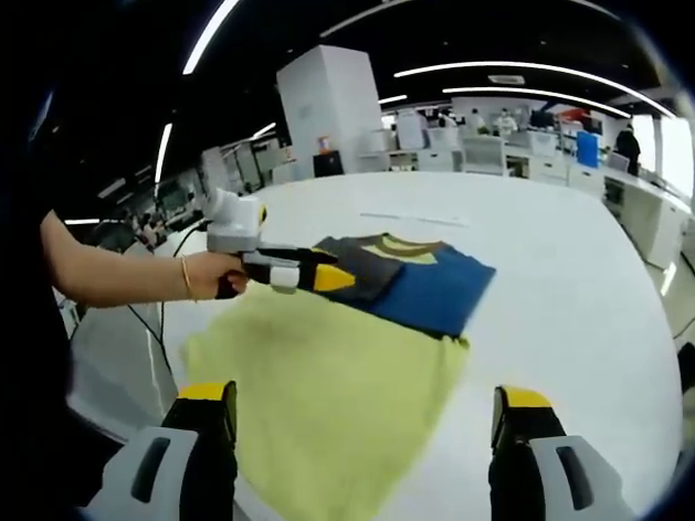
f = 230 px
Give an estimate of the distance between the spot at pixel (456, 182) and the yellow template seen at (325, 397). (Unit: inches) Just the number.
32.5

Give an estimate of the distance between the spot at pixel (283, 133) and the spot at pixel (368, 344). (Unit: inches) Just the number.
148.7

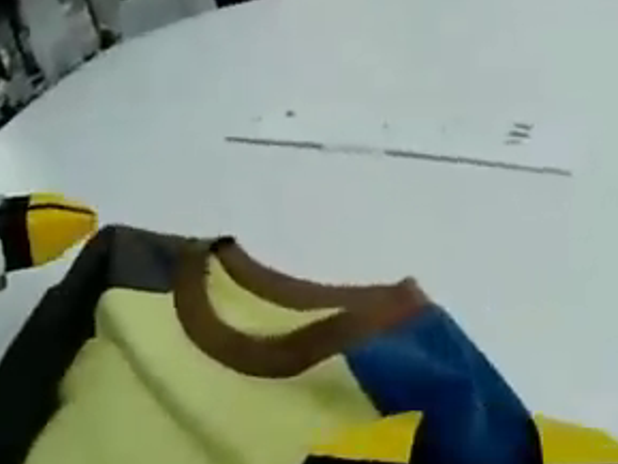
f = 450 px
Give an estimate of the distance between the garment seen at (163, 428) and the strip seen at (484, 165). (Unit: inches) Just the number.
8.6

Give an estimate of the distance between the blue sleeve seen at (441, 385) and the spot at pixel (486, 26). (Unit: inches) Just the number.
16.0

